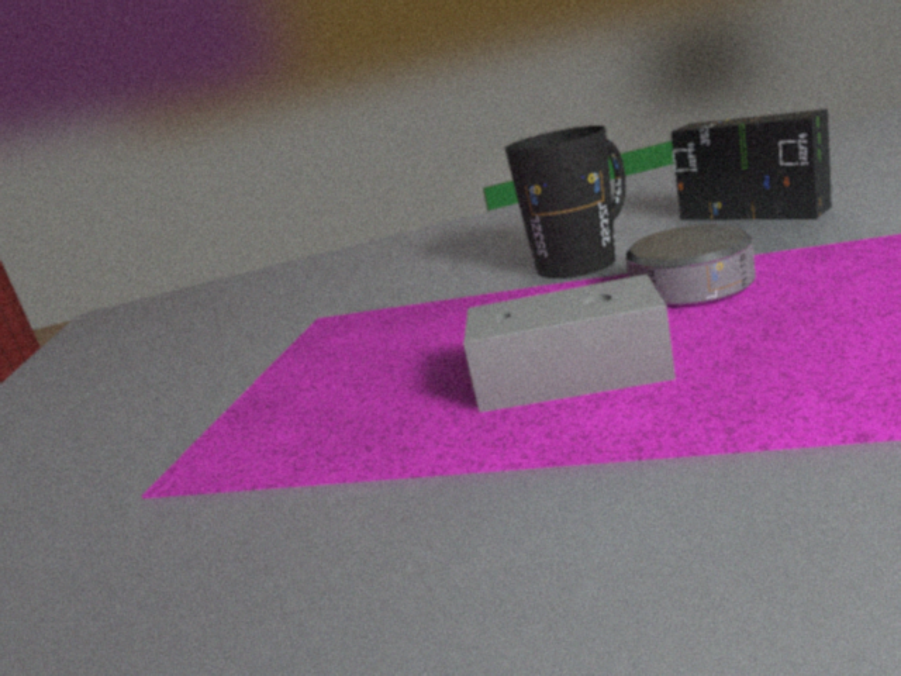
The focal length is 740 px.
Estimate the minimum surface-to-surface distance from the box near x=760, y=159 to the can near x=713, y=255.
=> Roughly 13cm
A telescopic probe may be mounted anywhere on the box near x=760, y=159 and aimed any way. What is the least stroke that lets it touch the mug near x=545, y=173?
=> Roughly 5cm
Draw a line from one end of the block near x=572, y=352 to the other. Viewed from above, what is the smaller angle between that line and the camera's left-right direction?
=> Roughly 4 deg
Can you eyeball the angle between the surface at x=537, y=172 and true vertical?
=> Roughly 3 deg
